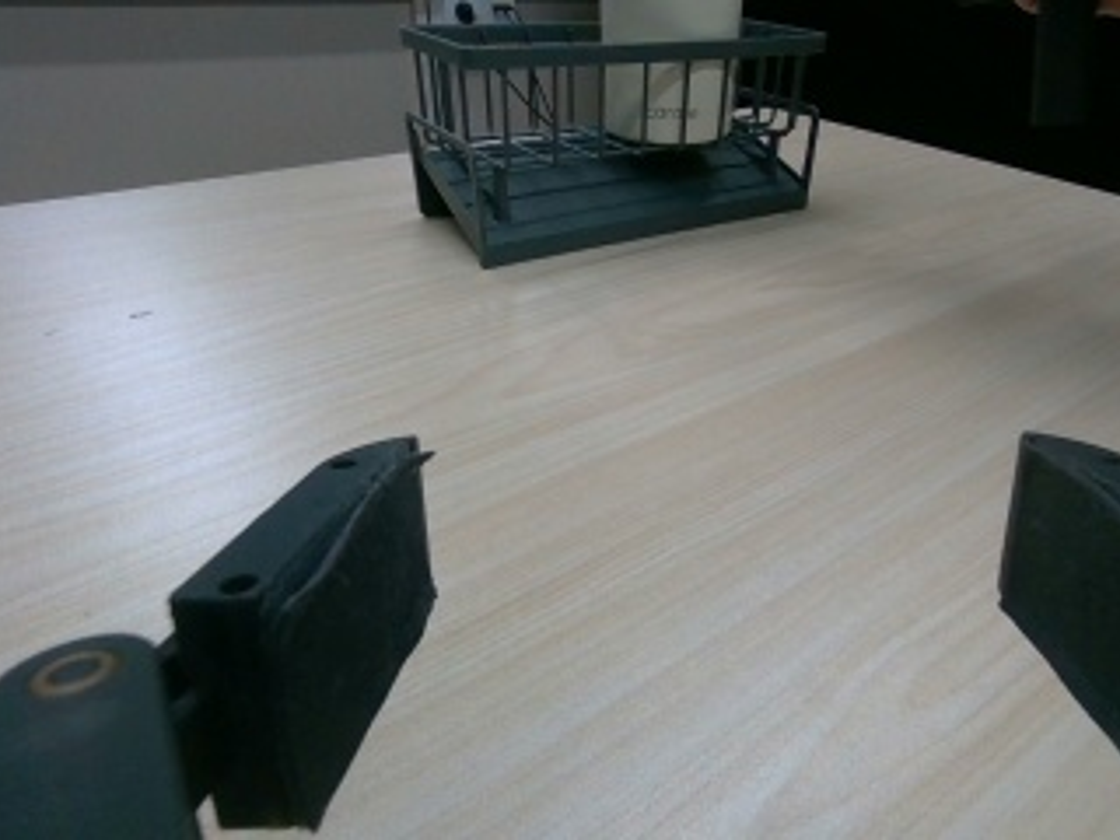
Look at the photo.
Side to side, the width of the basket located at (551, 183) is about 99 millimeters.
